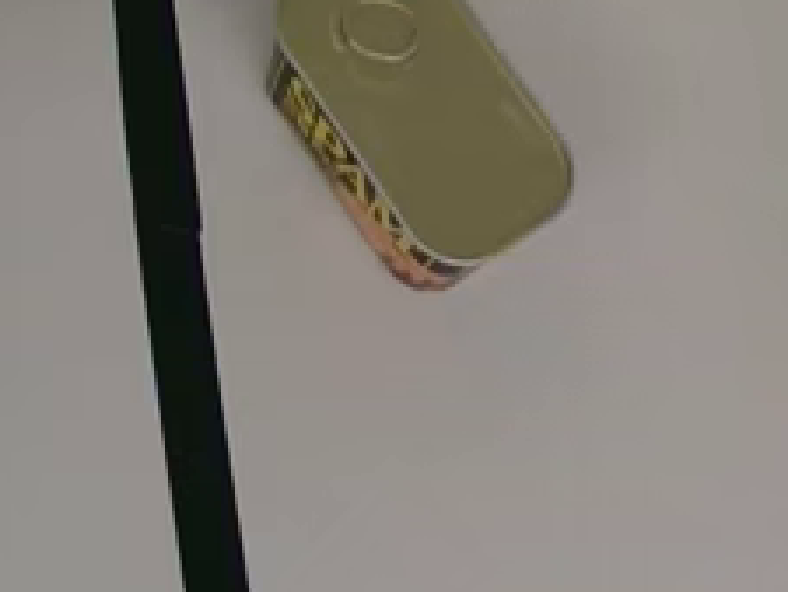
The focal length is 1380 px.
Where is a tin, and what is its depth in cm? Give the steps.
Pixel: (429, 106)
Endpoints: (323, 166), (497, 47)
Span in pixels = √((497 − 323)² + (166 − 47)²) = 211 px
Actual span ≈ 6.3 cm
Distance from the camera = focal length × actual span ÷ span in pixels = 1380 × 6.3 ÷ 211 = 41.2 cm
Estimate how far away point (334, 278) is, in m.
0.43
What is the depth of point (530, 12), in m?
0.47
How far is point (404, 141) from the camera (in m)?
0.40
